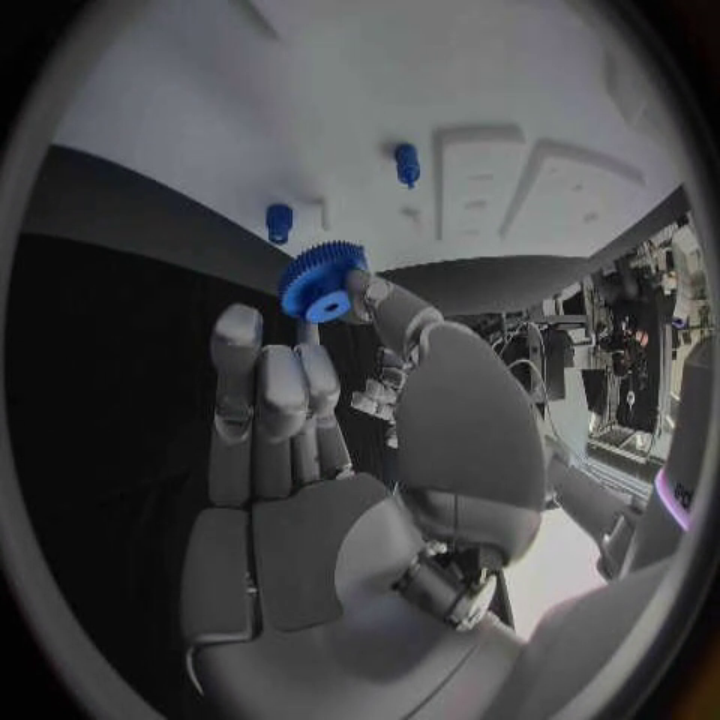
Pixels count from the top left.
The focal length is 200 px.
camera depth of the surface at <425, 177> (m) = 0.11
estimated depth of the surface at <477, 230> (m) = 0.16
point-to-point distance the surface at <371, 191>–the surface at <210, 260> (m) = 0.21
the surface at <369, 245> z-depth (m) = 0.21
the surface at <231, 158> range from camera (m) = 0.08
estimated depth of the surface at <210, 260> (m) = 0.21
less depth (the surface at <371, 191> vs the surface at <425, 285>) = surface at <371, 191>
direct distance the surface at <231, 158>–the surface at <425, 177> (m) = 0.13
